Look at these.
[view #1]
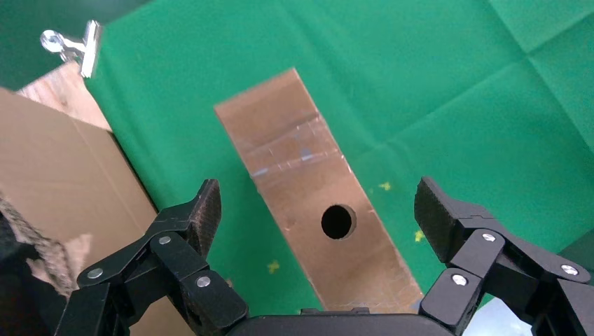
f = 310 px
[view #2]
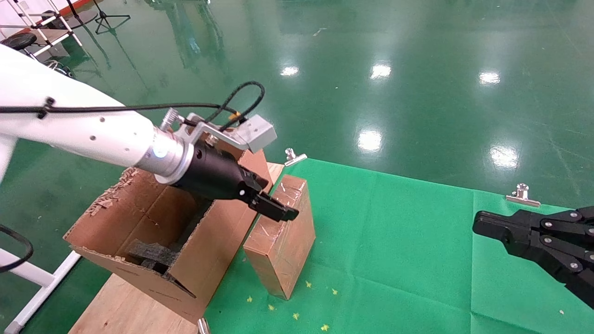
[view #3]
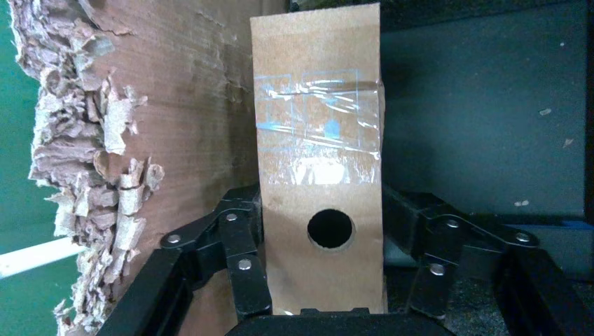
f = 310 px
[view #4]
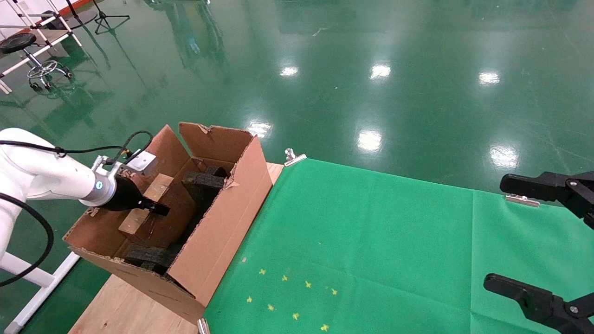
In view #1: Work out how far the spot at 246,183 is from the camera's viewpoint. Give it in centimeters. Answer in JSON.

{"value_cm": 37.7}

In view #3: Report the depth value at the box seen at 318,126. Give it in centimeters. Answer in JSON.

{"value_cm": 13.4}

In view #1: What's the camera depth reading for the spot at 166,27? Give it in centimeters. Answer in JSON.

{"value_cm": 37.3}

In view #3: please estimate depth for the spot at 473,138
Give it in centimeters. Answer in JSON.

{"value_cm": 23.5}

